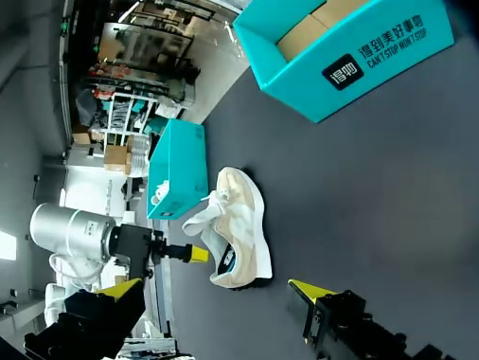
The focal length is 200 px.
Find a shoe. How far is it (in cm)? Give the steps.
Position in the image: (228, 225)
Endpoints: (185, 233), (261, 224)
Apparent size = √((261 − 185)² + (233 − 224)²) = 77 px
Actual size ≈ 16.0 cm
Depth = focal length × actual size / apparent size = 200 × 16.0 / 77 = 41.6 cm
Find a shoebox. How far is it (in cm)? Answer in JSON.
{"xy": [178, 161], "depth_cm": 63.6}
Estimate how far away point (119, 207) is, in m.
4.617
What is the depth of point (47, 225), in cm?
28.6
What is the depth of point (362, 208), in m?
0.238
